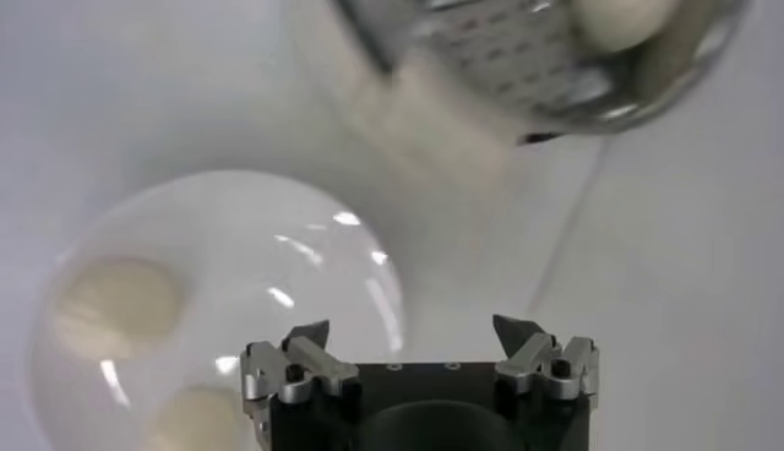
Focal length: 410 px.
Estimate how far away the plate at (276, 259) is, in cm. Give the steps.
Physical size: about 19.6 cm
Edge pixels: (158, 186), (230, 388)
Size in the image = sqrt((230 - 158)^2 + (388 - 186)^2) = 214 px
Depth = focal length * physical size / size in the image = 410 * 19.6 / 214 = 37.6 cm
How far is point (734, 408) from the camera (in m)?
0.71
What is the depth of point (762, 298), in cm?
69.8
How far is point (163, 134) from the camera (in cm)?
33.7
